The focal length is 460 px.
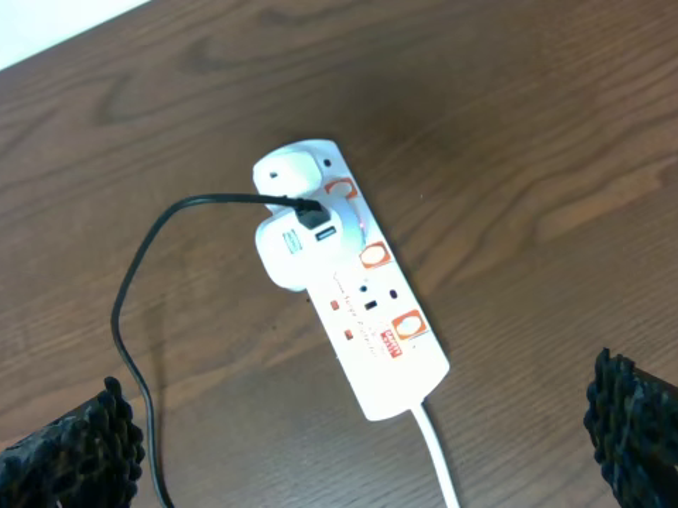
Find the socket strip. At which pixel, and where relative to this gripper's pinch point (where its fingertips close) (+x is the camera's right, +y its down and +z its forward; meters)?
(359, 288), offset (0.013, -0.011, 0.221)

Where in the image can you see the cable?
(117,309)

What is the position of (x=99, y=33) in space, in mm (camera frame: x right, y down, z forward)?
(-221, -204, 422)

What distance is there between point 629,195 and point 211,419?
0.351 meters

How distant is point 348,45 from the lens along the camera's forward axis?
1.276ft

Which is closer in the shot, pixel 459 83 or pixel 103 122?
pixel 459 83

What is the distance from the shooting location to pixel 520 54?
369mm

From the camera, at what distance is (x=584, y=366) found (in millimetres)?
314

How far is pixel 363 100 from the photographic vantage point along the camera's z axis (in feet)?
1.233

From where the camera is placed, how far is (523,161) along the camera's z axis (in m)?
0.350

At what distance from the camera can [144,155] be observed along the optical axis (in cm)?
38.9

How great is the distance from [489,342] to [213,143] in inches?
10.59

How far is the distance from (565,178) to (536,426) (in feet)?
0.599

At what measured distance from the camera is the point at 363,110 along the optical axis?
0.374 meters

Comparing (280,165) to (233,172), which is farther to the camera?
(233,172)

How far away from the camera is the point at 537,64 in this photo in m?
0.365

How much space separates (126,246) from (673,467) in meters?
0.380

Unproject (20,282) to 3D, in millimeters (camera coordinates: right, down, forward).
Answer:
(-262, 24, 379)

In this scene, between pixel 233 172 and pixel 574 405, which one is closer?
pixel 574 405
